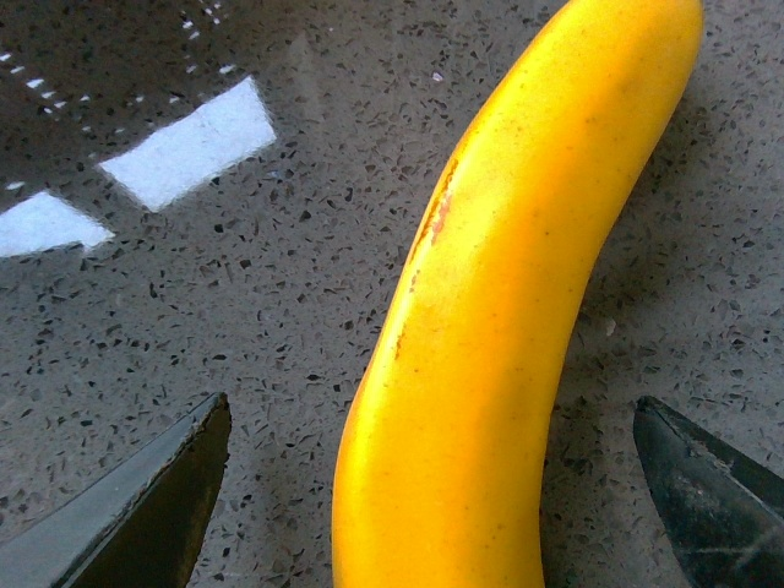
Euclidean distance, fingertips → the banana at <472, 366> in cm? Tell me briefly. Right now, the banana at <472, 366> is 3 centimetres from the gripper tips.
